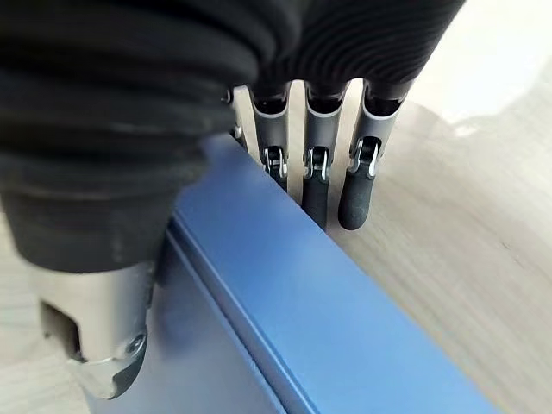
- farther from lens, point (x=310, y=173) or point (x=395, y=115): point (x=310, y=173)
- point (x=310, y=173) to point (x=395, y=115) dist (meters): 0.047
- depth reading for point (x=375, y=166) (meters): 0.130
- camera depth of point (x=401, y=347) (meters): 0.080
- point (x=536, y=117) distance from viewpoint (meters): 0.135
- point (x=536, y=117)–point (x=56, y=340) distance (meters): 0.220
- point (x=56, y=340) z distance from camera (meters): 0.073
